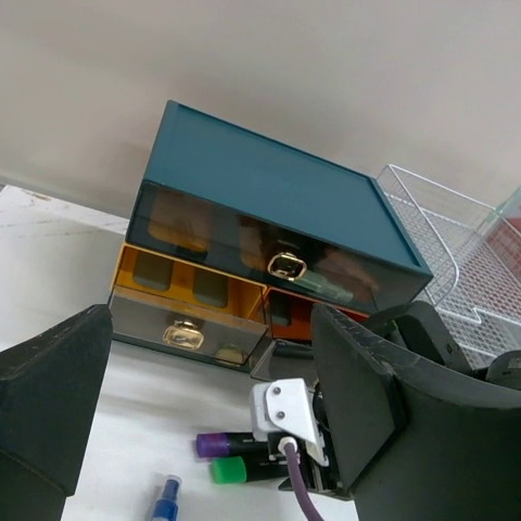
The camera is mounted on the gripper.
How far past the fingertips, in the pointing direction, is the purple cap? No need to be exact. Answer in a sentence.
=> The approach-axis offset between the TCP and the purple cap is 6 centimeters.
